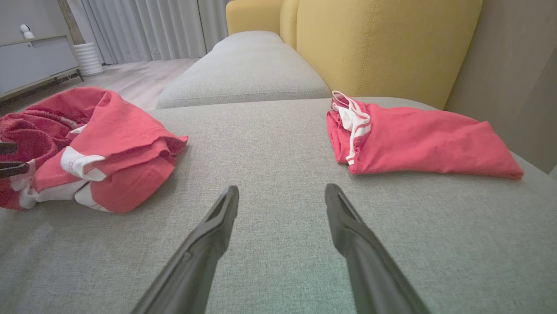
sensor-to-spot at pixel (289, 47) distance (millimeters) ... 1308
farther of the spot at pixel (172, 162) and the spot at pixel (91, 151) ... spot at pixel (172, 162)
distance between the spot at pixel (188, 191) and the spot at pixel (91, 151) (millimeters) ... 88
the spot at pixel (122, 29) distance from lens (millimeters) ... 3114
